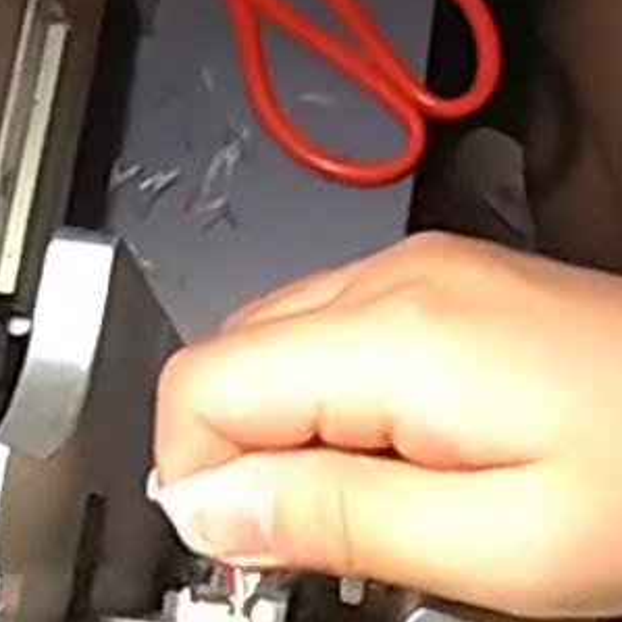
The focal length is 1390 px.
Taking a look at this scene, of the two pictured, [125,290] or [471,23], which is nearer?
[125,290]

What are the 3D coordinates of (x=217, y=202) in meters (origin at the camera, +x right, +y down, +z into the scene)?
(-0.028, -0.032, 0.411)

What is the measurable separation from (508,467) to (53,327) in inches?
3.16

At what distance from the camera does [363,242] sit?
407 millimetres

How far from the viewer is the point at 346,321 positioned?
22.5cm

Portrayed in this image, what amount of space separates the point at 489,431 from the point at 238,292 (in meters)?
0.20

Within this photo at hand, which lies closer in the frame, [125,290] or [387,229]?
[125,290]

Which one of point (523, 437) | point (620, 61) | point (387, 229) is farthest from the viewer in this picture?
point (620, 61)

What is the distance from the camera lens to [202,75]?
1.365 feet

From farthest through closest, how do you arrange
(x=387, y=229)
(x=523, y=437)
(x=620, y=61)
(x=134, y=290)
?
(x=620, y=61), (x=387, y=229), (x=134, y=290), (x=523, y=437)

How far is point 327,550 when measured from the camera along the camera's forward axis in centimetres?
23.2

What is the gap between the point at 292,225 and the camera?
0.41 metres

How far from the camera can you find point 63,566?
250 millimetres

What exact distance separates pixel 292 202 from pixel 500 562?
209mm

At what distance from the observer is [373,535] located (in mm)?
226

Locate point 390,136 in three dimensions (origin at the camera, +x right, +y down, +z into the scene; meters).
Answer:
(0.023, -0.052, 0.408)

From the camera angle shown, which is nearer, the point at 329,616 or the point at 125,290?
the point at 329,616

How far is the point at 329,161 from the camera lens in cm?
40.9

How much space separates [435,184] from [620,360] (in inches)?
32.84

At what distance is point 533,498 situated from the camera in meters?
0.21

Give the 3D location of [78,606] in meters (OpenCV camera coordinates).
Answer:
(-0.042, 0.053, 0.252)

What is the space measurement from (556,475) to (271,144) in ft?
0.70

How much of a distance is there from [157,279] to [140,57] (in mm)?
68
